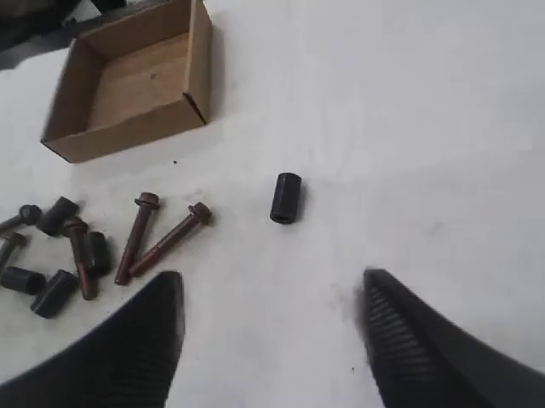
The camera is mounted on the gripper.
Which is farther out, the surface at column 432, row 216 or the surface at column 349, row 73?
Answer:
the surface at column 349, row 73
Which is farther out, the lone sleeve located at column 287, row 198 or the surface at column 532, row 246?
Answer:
the lone sleeve located at column 287, row 198
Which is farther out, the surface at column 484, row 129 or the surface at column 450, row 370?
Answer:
the surface at column 484, row 129
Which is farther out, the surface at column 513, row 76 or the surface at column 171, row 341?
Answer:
the surface at column 513, row 76
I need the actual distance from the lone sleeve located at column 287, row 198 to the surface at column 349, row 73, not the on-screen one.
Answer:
13 centimeters
